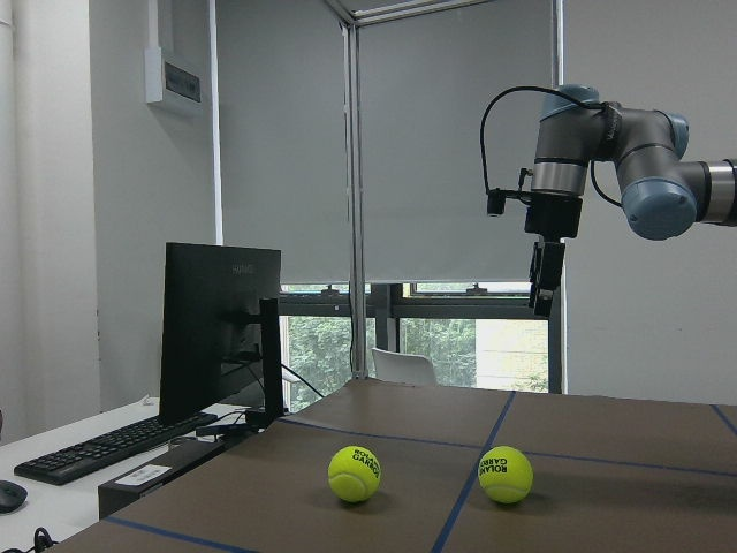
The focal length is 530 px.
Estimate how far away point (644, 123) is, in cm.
71.8
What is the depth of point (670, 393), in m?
2.09
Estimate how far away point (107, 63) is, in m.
2.15
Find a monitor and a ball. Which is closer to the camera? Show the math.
Monitor: at (221, 346), depth ≈ 107.3 cm
Ball: at (354, 469), depth ≈ 67.4 cm
Depths: 67.4 < 107.3
Closer: ball
